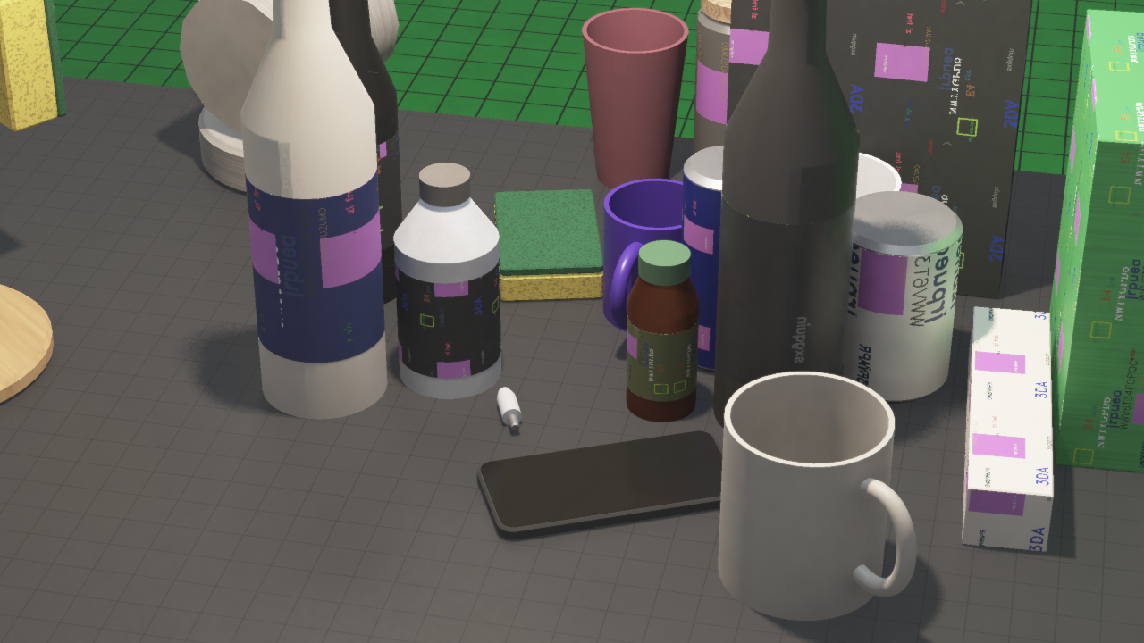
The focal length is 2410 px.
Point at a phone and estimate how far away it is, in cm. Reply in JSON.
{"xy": [602, 484], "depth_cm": 136.6}
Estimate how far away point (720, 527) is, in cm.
129.4
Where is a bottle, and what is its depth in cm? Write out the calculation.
Pixel: (662, 335)
Opposite edges: (660, 422), (665, 240)
Span in the image = sqrt((665 - 660)**2 + (422 - 240)**2) = 182 px
Actual span ~ 11.1 cm
Distance = focal length * actual span / span in the image = 2410 * 11.1 / 182 = 147.0 cm
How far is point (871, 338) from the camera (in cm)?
142.6
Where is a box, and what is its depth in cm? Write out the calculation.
Pixel: (1008, 430)
Opposite edges: (966, 427), (1051, 430)
Span in the image = sqrt((1051 - 966)**2 + (430 - 427)**2) = 85 px
Actual span ~ 4.8 cm
Distance = focal length * actual span / span in the image = 2410 * 4.8 / 85 = 136.1 cm
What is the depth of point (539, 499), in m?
1.353
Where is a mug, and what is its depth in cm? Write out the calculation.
Pixel: (810, 511)
Opposite edges: (814, 620), (825, 373)
Span in the image = sqrt((825 - 814)**2 + (620 - 373)**2) = 247 px
Actual span ~ 13.2 cm
Distance = focal length * actual span / span in the image = 2410 * 13.2 / 247 = 128.8 cm
